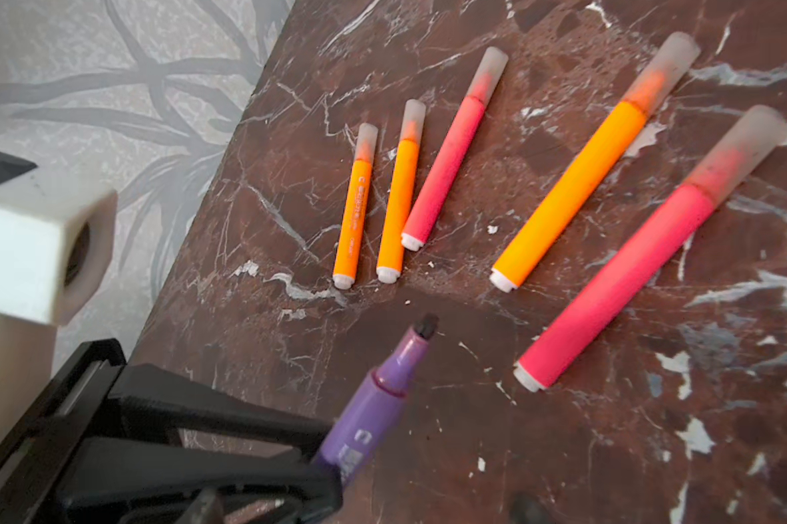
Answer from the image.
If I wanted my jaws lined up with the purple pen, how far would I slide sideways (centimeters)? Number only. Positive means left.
-0.6
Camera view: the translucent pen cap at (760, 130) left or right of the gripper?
right
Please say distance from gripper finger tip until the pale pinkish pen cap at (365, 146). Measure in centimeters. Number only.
29.5
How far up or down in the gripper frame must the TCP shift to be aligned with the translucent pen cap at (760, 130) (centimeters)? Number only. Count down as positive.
-5.1
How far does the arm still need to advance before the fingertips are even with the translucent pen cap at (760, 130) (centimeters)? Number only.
10.5
